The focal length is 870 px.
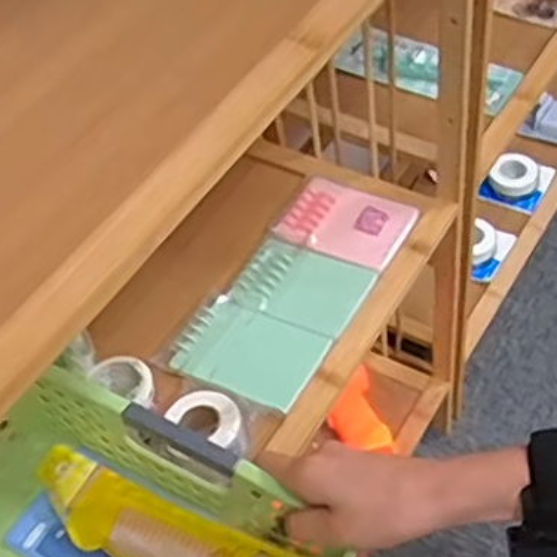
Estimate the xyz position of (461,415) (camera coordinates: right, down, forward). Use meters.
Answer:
(0.235, 0.175, 1.082)

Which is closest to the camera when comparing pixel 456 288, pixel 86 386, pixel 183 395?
pixel 86 386

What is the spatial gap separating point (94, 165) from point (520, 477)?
0.265 meters

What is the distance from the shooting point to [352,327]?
67.7cm

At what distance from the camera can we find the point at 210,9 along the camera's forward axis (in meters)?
0.502

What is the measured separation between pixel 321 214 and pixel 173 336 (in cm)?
16.9

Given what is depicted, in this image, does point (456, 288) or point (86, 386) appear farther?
point (456, 288)

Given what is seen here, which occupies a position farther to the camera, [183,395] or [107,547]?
[183,395]

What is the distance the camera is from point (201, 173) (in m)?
0.400

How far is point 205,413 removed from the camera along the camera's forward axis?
617mm

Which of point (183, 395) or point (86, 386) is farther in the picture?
point (183, 395)

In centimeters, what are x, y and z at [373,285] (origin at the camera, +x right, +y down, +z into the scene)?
(7.9, 0.7, 71.1)

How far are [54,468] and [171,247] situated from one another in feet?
0.791

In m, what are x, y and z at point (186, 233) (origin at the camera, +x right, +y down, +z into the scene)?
(-0.078, -0.037, 0.776)

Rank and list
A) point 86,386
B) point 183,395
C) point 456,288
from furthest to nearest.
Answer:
point 456,288 → point 183,395 → point 86,386

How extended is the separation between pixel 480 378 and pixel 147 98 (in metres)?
0.761

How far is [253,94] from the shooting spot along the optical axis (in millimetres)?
427

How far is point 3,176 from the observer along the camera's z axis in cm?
42.0

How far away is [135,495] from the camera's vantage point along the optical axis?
57.8cm

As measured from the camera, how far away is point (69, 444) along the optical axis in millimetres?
614

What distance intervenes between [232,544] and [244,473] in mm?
59

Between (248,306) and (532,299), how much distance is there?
62.0cm

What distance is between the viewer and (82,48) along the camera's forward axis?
1.552ft
